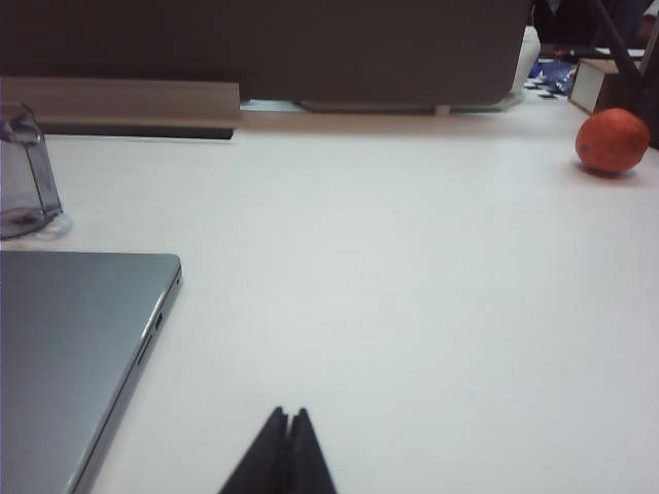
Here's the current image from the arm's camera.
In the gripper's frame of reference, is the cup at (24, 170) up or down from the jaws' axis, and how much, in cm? 7.0 cm down
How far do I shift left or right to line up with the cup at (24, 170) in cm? 25.8 cm to the left
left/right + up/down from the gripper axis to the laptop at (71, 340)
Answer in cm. 15.2 cm to the left, then 11.4 cm down
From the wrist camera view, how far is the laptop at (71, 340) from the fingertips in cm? 23.9 cm
